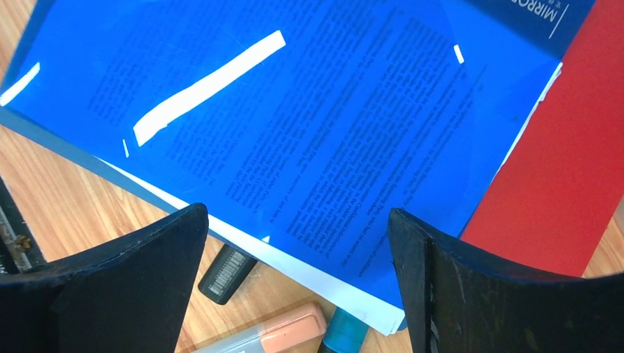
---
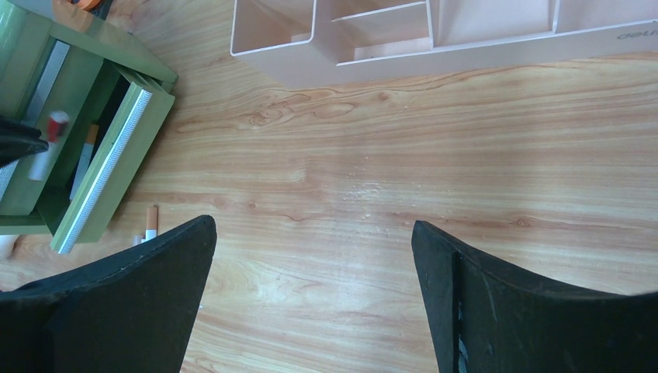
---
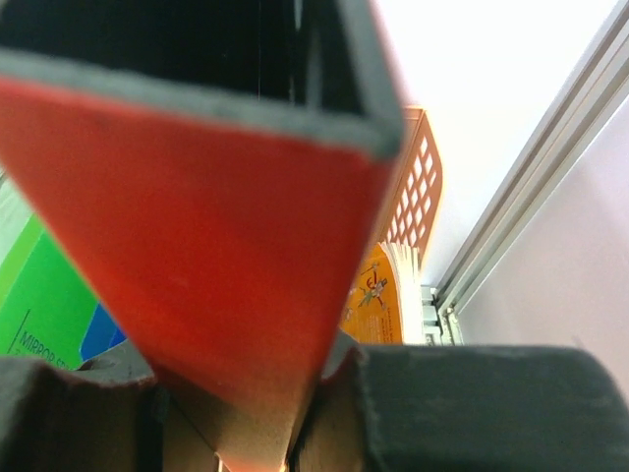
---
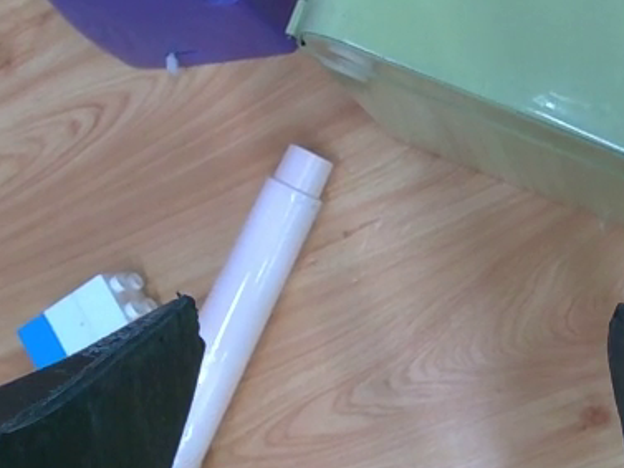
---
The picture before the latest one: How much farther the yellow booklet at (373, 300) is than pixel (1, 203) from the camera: 11.1 centimetres.
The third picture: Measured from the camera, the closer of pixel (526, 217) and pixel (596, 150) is pixel (596, 150).
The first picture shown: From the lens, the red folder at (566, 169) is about 21.0 centimetres away.
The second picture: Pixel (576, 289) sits 7.4 centimetres from the camera.
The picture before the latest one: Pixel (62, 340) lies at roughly 20.6 centimetres from the camera.
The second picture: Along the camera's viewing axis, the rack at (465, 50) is 24.8 centimetres out.
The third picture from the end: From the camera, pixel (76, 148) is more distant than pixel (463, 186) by 21.7 centimetres.
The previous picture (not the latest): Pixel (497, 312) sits 49.0 centimetres from the camera.
